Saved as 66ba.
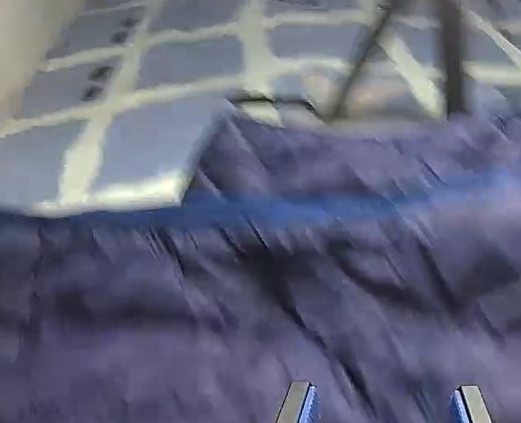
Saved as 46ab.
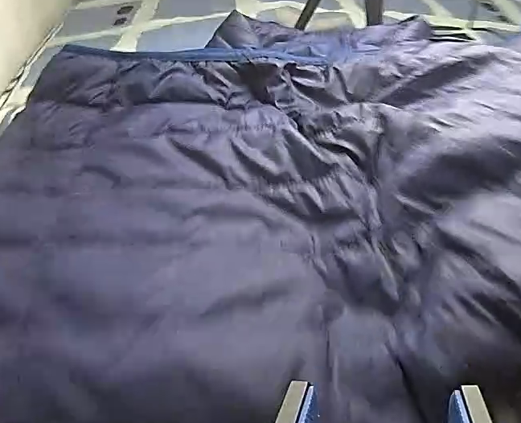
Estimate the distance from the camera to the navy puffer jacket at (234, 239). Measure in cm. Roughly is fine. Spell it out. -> Twenty-nine centimetres.
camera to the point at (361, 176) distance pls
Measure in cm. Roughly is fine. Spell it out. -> Thirty-three centimetres.
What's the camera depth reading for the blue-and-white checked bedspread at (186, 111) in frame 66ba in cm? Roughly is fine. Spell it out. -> Forty-four centimetres.
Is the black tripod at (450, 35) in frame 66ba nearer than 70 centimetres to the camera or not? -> Yep.
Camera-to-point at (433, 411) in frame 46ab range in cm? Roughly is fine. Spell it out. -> Twenty centimetres.
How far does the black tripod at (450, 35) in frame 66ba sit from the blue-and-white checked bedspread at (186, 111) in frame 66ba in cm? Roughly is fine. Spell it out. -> Twenty-four centimetres.
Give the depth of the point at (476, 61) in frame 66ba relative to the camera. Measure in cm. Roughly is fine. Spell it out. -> Forty-eight centimetres.
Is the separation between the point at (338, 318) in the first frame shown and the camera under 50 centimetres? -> Yep.
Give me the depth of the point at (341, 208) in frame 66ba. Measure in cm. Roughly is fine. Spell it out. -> Twenty-six centimetres.
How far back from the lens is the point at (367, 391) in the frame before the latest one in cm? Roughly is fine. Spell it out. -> Twenty centimetres.
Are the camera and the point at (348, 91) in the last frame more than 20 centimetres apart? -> Yep.
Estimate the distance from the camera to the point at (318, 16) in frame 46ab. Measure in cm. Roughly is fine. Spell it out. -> Sixty-five centimetres.
